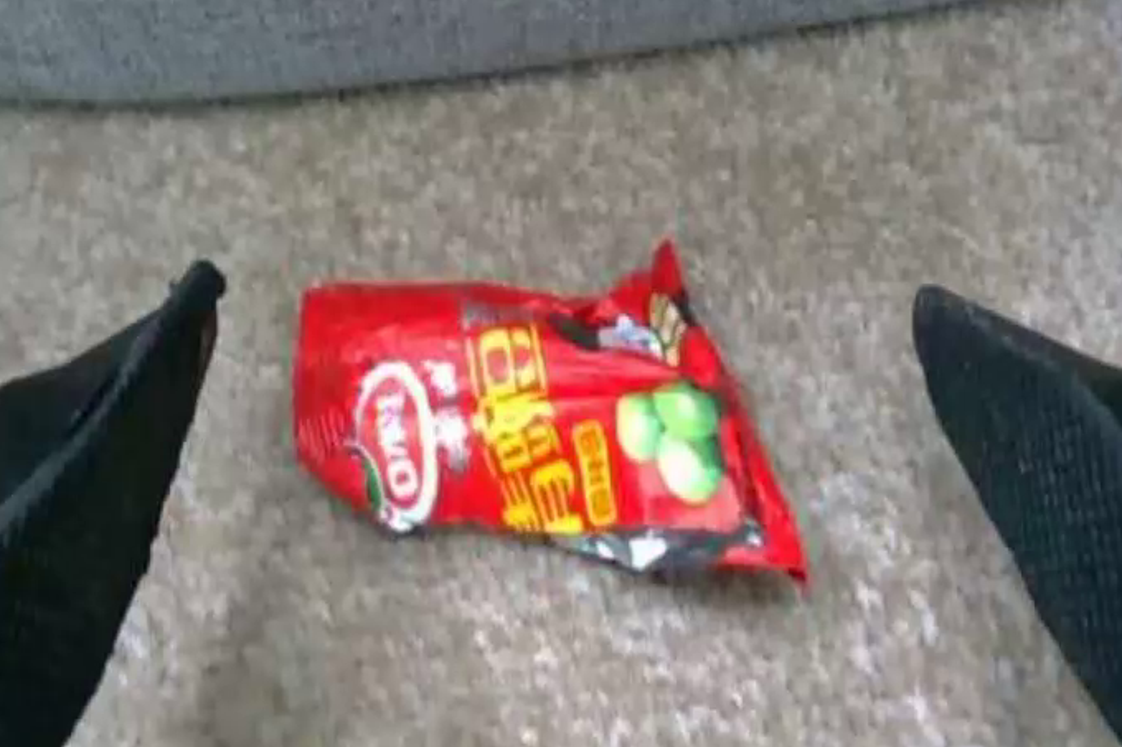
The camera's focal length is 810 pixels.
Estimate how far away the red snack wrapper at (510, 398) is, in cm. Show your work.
True size ≈ 7.5 cm
Edges: (293, 387), (747, 411)
Size in pixels = √((747 - 293)² + (411 - 387)²) = 455 px
Distance = focal length × true size / size in pixels = 810 × 7.5 / 455 = 13.4 cm
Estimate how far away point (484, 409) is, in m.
0.129
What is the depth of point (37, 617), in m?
0.081
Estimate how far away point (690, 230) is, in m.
0.163
